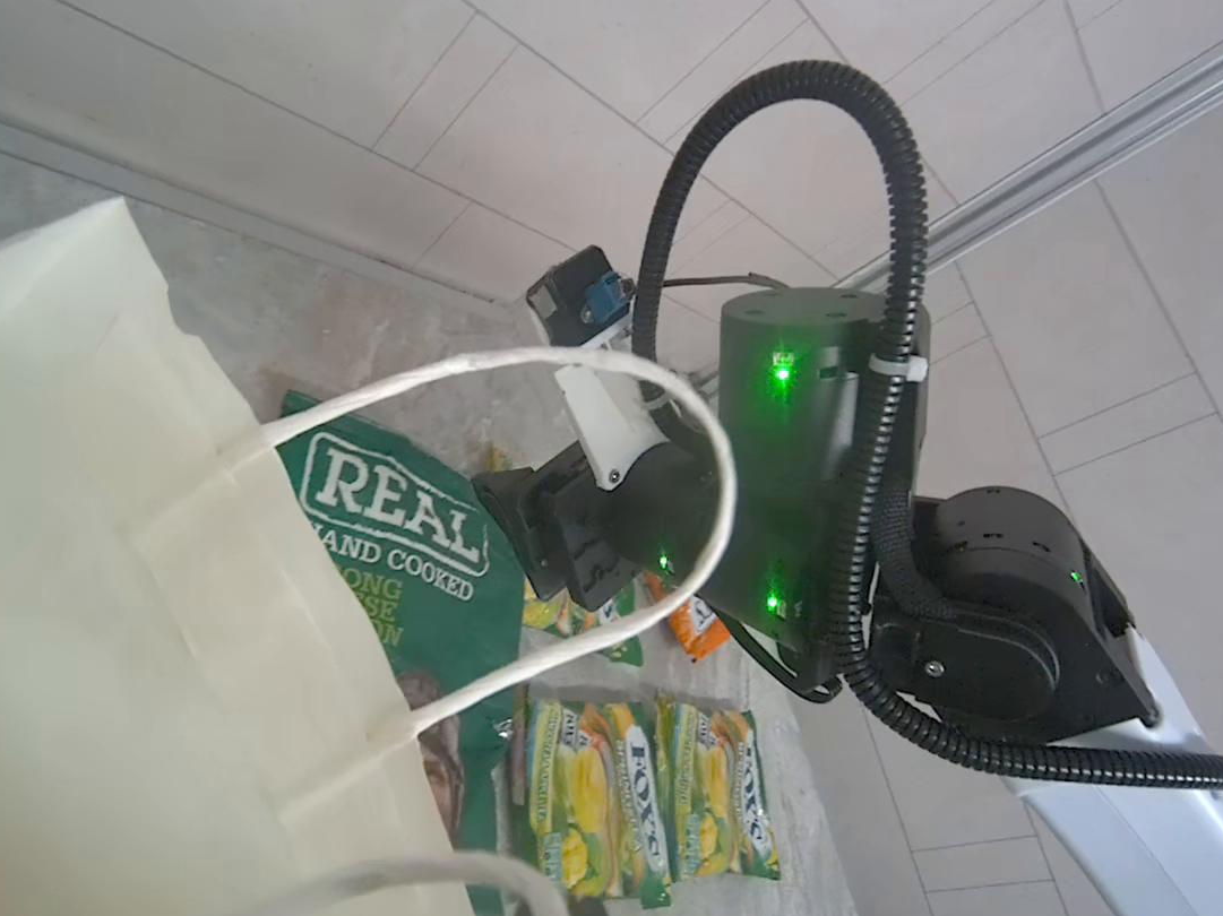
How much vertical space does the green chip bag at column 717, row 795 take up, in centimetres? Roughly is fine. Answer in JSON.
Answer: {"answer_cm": 2}
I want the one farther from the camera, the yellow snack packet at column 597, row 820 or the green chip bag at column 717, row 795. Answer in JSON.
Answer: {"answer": "green chip bag"}
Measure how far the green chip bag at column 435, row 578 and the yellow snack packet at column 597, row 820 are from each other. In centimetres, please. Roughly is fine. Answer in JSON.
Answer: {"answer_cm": 20}
